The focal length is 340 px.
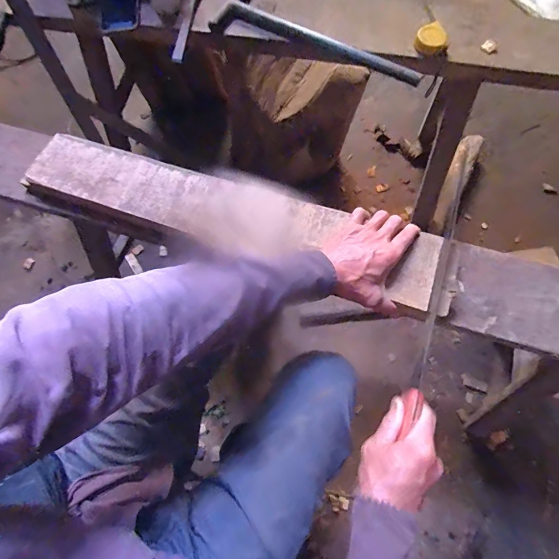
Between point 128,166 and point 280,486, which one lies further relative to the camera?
point 128,166

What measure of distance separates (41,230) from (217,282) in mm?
1103

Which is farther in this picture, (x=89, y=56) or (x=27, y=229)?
(x=27, y=229)

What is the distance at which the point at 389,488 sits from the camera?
34.1cm

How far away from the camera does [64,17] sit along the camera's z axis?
73.3 cm

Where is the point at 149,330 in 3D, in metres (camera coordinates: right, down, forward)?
(-0.112, 0.044, 0.291)

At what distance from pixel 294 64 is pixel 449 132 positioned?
1.381ft

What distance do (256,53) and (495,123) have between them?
909 mm

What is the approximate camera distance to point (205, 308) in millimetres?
317

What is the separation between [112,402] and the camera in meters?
0.276

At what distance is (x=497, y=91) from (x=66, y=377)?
1431 mm

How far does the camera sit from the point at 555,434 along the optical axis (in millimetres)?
846

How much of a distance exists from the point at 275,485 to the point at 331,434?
0.306 feet

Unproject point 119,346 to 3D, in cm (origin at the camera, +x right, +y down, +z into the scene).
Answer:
(-13.0, 5.4, 27.4)

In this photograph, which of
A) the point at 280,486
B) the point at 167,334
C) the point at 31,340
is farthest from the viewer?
the point at 280,486

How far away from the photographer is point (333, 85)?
0.794 m

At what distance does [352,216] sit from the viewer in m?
0.479

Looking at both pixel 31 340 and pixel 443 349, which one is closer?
pixel 31 340

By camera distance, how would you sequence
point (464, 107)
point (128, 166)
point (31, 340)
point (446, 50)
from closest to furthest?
point (31, 340) → point (128, 166) → point (446, 50) → point (464, 107)

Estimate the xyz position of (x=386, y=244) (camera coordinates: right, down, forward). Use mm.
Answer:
(141, -46, 443)

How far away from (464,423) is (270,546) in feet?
2.159

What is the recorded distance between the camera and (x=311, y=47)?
685 mm

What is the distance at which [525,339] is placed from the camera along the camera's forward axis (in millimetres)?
463
